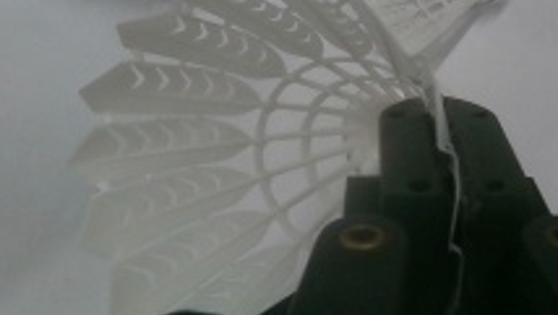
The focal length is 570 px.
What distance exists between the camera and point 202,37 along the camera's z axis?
0.149 meters

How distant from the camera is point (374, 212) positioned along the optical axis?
0.280ft

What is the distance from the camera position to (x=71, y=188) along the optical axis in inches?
8.45

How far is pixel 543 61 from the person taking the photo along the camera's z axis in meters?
0.266

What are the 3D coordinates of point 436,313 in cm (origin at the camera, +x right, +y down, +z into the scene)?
(2.3, 2.3, 8.1)

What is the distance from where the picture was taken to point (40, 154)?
218 millimetres

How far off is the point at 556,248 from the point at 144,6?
0.209 meters

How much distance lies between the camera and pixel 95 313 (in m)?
0.204

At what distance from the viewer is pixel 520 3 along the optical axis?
276mm

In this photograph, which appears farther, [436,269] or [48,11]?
[48,11]

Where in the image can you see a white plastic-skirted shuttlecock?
[217,139]

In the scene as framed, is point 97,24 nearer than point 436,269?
No

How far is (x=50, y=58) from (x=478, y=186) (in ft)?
0.634

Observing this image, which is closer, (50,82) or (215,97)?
(215,97)

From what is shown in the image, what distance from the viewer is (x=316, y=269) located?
6.8cm

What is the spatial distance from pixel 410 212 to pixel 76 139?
16.9 cm

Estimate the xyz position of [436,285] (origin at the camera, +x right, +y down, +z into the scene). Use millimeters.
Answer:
(23, 18, 81)

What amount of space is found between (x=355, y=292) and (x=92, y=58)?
0.634 feet
